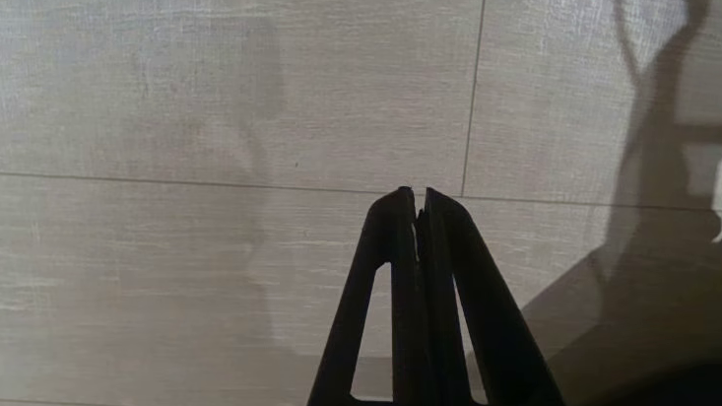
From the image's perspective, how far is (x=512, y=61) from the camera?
41.8cm

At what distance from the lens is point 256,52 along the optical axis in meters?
0.419

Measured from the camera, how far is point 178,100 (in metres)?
0.431

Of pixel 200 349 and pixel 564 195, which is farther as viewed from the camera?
pixel 200 349

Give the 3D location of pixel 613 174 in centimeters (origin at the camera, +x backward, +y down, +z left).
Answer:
(-44.1, -1.9, -17.4)

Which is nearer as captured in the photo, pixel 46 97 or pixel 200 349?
pixel 46 97

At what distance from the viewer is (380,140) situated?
43.7cm

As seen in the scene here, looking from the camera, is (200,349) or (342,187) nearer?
(342,187)

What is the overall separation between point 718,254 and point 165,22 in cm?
41.5

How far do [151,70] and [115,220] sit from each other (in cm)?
11.3

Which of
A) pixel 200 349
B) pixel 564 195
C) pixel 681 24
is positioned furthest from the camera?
pixel 200 349

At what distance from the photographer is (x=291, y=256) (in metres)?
0.467

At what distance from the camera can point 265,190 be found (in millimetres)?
451

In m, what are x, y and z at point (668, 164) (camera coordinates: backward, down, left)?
(-0.438, -0.027, -0.210)

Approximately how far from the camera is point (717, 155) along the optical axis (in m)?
0.435

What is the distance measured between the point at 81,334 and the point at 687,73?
0.476 metres

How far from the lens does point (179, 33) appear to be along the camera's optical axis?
41.6 cm

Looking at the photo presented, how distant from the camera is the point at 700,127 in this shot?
429mm

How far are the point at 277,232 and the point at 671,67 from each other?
11.23 inches

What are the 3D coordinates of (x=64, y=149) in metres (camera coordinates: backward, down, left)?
(-0.445, -0.037, 0.205)

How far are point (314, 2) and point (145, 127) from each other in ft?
0.467

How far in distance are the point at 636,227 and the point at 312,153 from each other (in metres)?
0.235

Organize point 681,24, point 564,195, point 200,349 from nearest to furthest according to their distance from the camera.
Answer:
point 681,24 → point 564,195 → point 200,349
